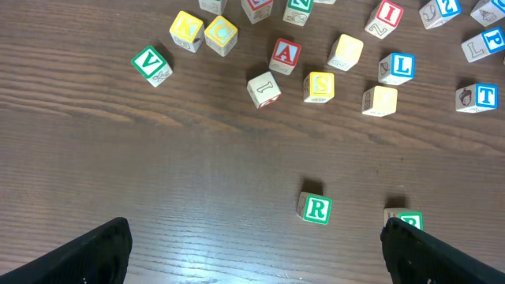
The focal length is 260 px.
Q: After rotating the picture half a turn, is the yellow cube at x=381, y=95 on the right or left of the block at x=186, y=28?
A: left
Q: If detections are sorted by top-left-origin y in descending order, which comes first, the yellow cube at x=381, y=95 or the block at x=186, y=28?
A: the yellow cube
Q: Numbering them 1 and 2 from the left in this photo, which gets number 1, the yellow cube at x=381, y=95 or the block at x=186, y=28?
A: the block
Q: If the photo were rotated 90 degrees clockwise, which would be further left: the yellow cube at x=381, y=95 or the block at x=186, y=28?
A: the yellow cube
